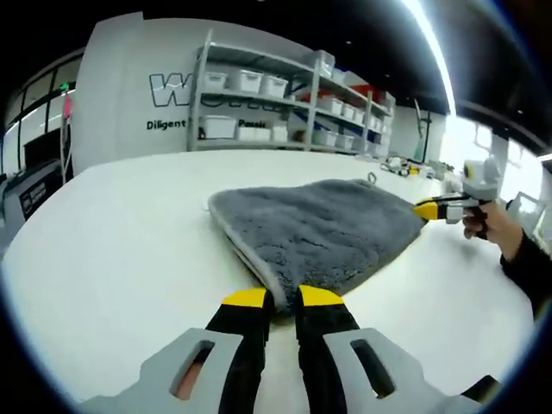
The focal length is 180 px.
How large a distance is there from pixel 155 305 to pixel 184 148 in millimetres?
2478

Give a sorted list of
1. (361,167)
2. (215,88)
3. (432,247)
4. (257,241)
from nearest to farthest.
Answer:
1. (257,241)
2. (432,247)
3. (361,167)
4. (215,88)

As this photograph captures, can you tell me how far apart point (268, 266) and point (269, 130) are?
250.8 centimetres

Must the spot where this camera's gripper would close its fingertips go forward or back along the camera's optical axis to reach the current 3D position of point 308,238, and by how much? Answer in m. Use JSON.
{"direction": "forward", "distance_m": 0.025}

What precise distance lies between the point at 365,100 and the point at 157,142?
361.0 cm

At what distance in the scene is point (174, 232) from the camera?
0.600 feet

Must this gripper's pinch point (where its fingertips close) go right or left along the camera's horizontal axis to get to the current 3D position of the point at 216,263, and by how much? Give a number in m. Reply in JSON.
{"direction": "left", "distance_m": 0.053}

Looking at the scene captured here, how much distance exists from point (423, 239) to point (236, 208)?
0.287m

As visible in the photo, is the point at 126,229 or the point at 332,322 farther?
the point at 126,229

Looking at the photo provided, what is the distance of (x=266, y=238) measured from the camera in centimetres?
13.9

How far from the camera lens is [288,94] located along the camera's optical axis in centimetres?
257.9

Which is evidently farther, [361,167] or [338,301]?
[361,167]

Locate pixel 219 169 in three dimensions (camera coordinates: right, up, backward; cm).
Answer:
(-15.8, 9.9, -46.4)

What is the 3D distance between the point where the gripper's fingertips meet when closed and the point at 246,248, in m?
0.030

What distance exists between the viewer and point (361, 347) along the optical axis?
0.054m

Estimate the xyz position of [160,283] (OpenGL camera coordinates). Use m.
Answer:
(-0.095, -0.062, -0.116)

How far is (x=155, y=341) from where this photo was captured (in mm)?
71

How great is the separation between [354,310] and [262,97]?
214.6cm

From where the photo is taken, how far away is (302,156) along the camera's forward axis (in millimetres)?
863

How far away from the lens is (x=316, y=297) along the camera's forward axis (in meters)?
0.089

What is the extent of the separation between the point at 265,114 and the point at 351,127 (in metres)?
2.149

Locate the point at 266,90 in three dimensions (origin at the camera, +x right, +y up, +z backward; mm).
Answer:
(-145, 1321, -1791)

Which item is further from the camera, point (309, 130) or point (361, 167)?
point (309, 130)

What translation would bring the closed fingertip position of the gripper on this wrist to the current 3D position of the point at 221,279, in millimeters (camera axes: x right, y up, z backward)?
(-44, -9, -10)

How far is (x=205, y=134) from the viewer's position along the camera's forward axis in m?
1.905

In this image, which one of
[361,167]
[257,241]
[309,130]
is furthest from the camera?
[309,130]

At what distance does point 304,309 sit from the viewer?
0.258ft
